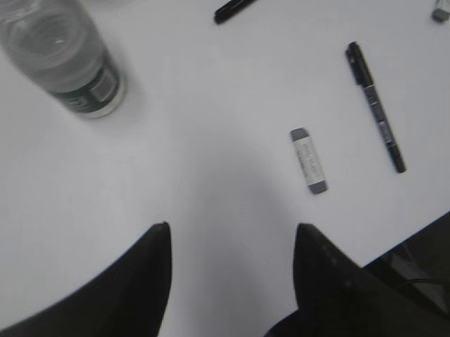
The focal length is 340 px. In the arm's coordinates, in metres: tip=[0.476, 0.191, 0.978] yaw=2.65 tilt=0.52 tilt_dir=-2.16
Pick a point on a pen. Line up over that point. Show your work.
Pen: at (361, 73)
Where the gripper would land: (216, 227)
Error right in the picture ≈ 0.143 m
Error up in the picture ≈ 0.152 m
Picture right, in the arm's axes = (cos(yaw), sin(yaw)) = (cos(2.65), sin(2.65)) = (-0.882, 0.472)
Picture up, in the arm's axes = (-sin(yaw), cos(yaw)) = (-0.472, -0.882)
Move = error right · picture right + error up · picture up = 0.143 · (-0.882, 0.472) + 0.152 · (-0.472, -0.882) = (-0.198, -0.067) m
Target = tip + move = (0.476, 0.191) + (-0.198, -0.067) = (0.278, 0.124) m
Distance to move = √((-0.198)² + (-0.067)²) = 0.209 m
Lined up before moving (within 0.02 m)? 0.209 ≥ 0.02, so no
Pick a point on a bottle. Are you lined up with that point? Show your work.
Bottle: at (50, 38)
Where the gripper would land: (216, 227)
Error right in the picture ≈ -0.105 m
Error up in the picture ≈ 0.120 m
Picture right, in the arm's axes = (cos(yaw), sin(yaw)) = (cos(2.65), sin(2.65)) = (-0.882, 0.472)
Picture up, in the arm's axes = (-sin(yaw), cos(yaw)) = (-0.472, -0.882)
Move = error right · picture right + error up · picture up = -0.105 · (-0.882, 0.472) + 0.120 · (-0.472, -0.882) = (0.036, -0.155) m
Target = tip + move = (0.476, 0.191) + (0.036, -0.155) = (0.512, 0.036) m
Distance to move = √(0.036² + (-0.155)²) = 0.159 m
Lined up (within 0.02 m)? 0.159 ≥ 0.02, so no
